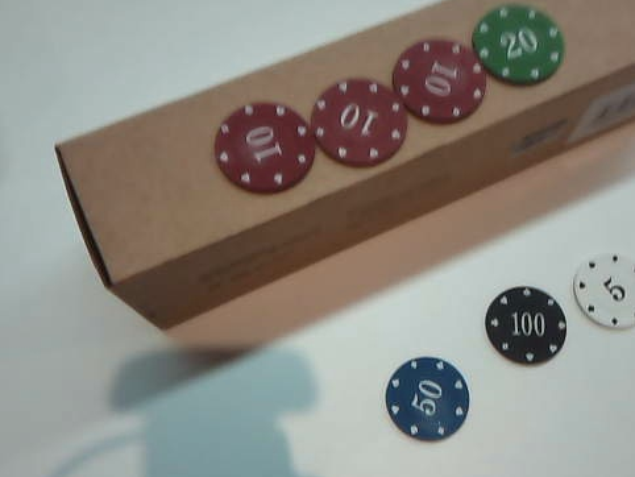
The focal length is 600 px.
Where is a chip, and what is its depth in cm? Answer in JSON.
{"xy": [426, 395], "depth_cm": 27.7}
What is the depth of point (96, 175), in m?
0.23
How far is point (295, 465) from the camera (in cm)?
26.7
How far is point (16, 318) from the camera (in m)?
0.28
